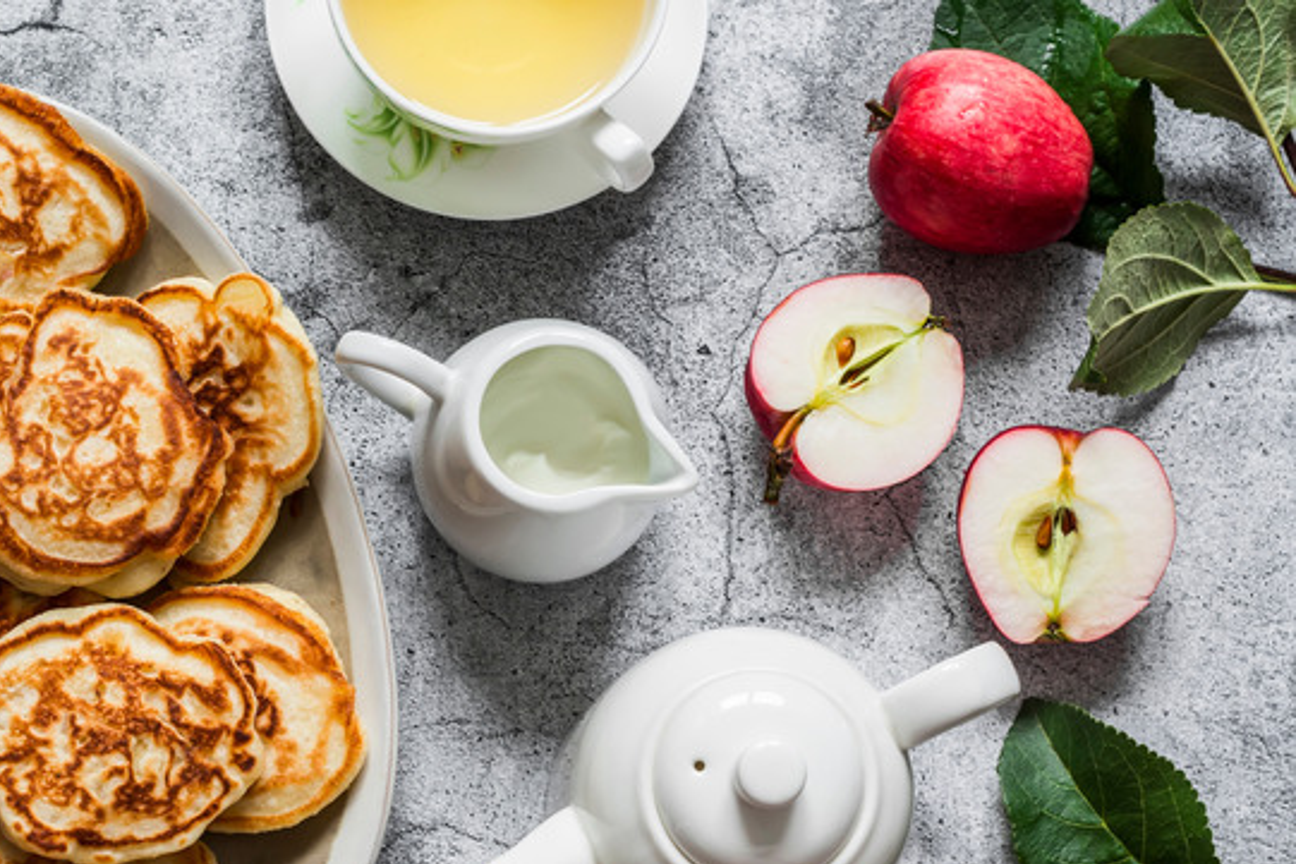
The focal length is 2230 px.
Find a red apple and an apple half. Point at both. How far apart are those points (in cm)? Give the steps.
Red apple: at (978, 154), depth ≈ 72.5 cm
Apple half: at (854, 384), depth ≈ 73.8 cm
Offset across the image ≈ 8.3 cm
Depth offset = 73.8 − 72.5 = 1.3 cm
Straight-line distance = √(offset across the image² + depth offset²) = √(8.3² + 1.3²) = 8.4 cm
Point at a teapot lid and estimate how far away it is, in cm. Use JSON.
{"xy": [758, 779], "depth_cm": 59.4}
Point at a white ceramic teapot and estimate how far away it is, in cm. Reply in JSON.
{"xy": [736, 800], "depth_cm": 62.3}
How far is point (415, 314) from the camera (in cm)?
76.0
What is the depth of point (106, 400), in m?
0.69
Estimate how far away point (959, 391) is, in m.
0.74
